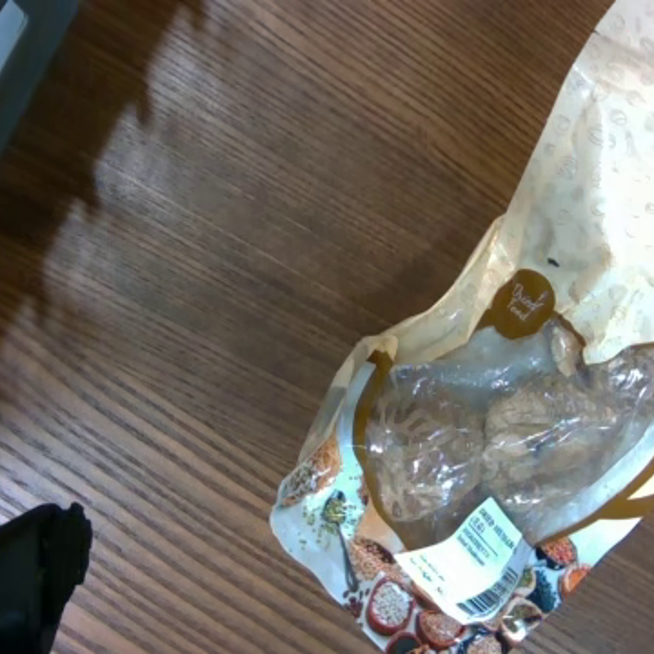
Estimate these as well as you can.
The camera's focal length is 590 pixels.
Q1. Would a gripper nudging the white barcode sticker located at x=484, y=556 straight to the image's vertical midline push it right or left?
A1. left

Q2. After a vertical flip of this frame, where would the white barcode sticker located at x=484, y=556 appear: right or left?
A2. right

